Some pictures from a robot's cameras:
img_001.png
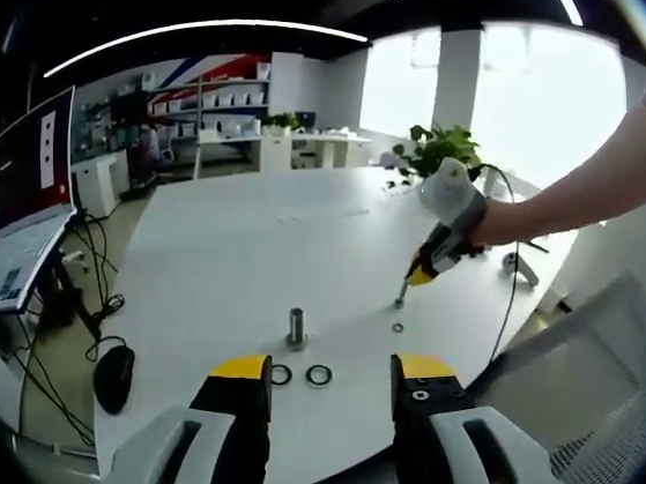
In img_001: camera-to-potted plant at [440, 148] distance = 0.90 metres
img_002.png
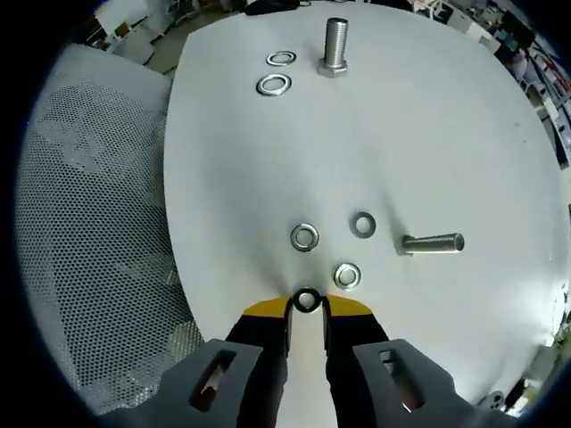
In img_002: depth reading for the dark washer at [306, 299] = 0.12 metres
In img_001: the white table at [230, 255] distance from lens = 0.52 metres
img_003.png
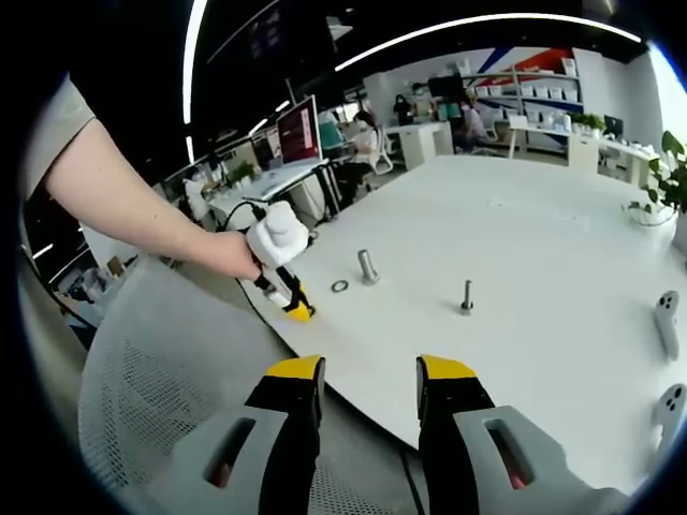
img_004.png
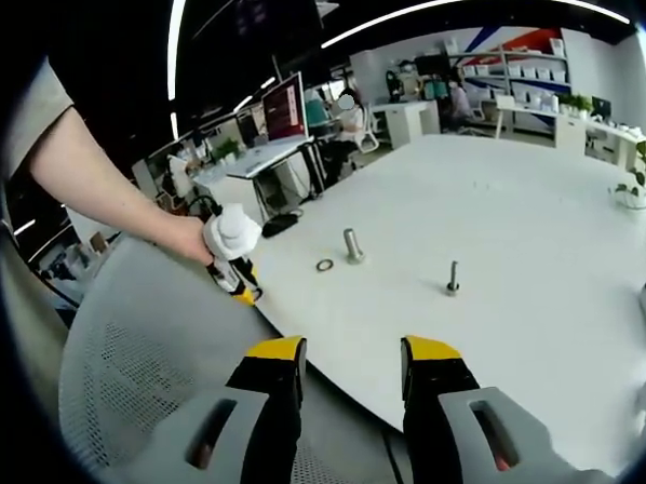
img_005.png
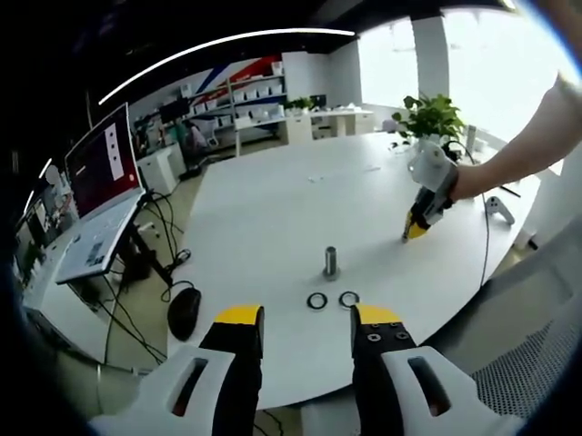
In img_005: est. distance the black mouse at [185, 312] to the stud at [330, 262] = 0.28 metres
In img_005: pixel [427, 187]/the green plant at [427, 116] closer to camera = pixel [427, 187]
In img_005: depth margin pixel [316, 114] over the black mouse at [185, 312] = 2.65 metres
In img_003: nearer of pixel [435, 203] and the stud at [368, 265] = the stud at [368, 265]
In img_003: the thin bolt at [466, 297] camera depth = 0.28 metres
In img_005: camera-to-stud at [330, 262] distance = 0.31 metres
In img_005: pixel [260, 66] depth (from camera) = 3.83 metres
